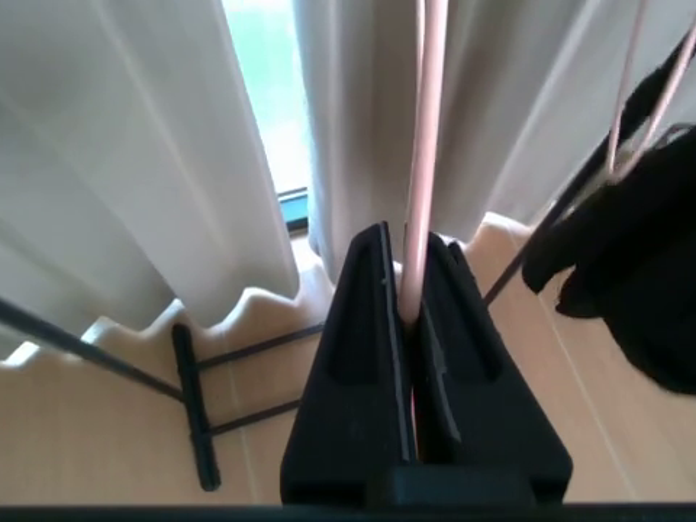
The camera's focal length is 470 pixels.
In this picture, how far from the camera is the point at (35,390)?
116.7 centimeters

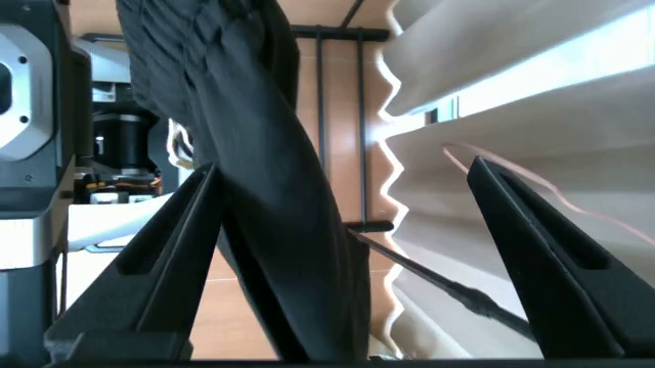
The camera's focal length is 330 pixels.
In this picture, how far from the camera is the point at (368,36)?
123.0 centimeters

